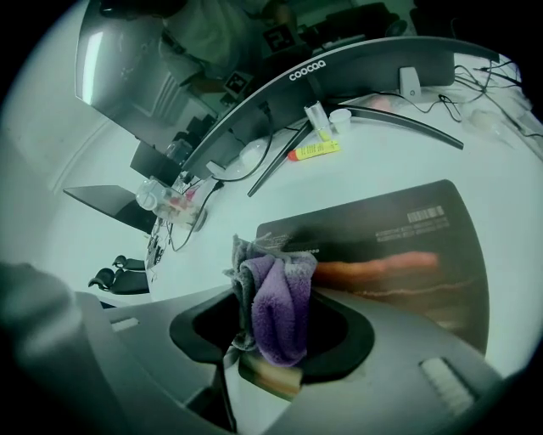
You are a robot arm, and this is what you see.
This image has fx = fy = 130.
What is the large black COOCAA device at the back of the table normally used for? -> Displaying video or images
Please identify which of the spot at pixel (383, 274) and the spot at pixel (295, 127) is nearest the camera. -> The spot at pixel (383, 274) is closer to the camera.
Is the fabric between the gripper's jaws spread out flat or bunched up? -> The fabric is bunched up.
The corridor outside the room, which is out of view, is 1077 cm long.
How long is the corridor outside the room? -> The corridor outside the room is 1077 cm long.
Which of the point @ (276, 305) and the spot at pixel (281, 178) is at the greater distance from the camera? -> That would be the spot at pixel (281, 178).
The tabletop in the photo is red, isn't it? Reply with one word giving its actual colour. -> White
Can you tell how far the spot at pixel (376, 177) is from the camera, in cm? -> Depth: 11.2 centimetres.
